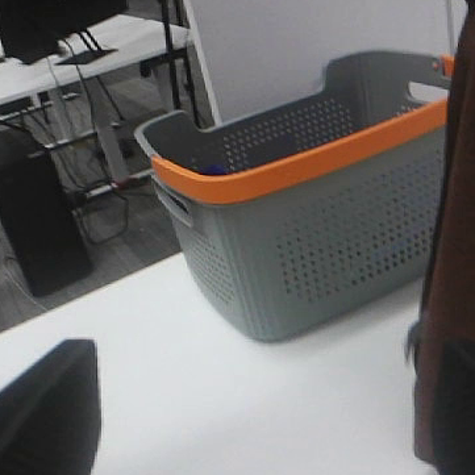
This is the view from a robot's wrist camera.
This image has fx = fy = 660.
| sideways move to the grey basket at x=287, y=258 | 2.4 centimetres right |
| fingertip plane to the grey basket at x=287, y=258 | 36.1 centimetres |
